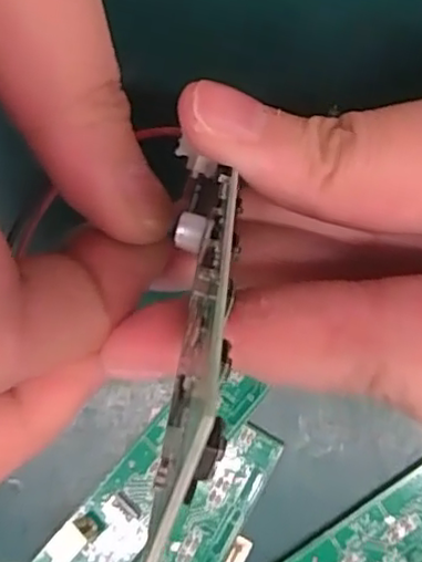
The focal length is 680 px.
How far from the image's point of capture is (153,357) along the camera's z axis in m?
0.10

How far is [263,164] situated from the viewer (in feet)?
0.33

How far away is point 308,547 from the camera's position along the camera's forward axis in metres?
0.18

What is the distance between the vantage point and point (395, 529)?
17.3 cm

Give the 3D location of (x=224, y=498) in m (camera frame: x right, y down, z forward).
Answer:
(0.004, 0.050, 0.178)

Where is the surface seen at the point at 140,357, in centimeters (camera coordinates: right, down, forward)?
(-1.0, 1.0, 10.6)

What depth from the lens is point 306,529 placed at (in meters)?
0.18

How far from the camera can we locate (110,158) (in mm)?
109

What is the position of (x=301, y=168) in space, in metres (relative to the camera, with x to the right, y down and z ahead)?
(0.014, -0.017, 0.101)

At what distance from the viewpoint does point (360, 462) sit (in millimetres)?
176

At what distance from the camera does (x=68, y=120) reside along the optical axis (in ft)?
0.35

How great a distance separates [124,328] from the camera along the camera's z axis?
0.353 ft
